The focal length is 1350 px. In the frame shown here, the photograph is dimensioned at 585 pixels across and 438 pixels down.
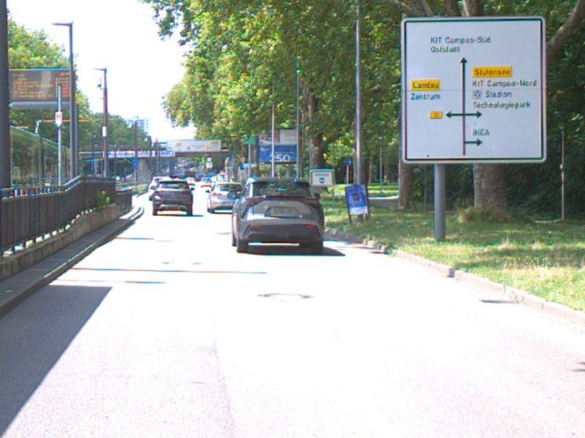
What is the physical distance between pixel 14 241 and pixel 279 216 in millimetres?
8638

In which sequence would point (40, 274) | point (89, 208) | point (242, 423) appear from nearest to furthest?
point (242, 423), point (40, 274), point (89, 208)

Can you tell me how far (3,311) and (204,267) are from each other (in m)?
9.48

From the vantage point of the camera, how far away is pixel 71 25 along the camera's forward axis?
109ft

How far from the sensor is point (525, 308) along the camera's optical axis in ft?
56.3

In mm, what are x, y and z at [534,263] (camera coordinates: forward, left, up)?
(21634, -3775, -663)

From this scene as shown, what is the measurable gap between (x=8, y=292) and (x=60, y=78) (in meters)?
18.5

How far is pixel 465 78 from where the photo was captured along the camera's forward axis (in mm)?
31598

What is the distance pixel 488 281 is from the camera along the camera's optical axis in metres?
20.8

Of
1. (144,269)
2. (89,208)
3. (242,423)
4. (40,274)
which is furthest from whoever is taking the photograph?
(89,208)

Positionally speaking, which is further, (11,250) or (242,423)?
(11,250)

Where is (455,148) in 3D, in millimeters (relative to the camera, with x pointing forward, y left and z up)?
(31641, -3741, 1562)

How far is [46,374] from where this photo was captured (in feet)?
34.4

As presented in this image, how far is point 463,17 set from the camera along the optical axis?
126ft

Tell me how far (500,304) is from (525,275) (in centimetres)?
186

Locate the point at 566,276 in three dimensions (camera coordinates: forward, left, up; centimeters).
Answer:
(1888, -372, -74)

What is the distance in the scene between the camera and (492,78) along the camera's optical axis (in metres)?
31.6

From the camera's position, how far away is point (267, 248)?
30.8 m

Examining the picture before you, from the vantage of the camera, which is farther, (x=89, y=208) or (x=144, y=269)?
(x=89, y=208)

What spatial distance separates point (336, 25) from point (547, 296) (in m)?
26.7

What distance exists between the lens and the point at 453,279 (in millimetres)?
21729

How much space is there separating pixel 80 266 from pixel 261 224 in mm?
5459
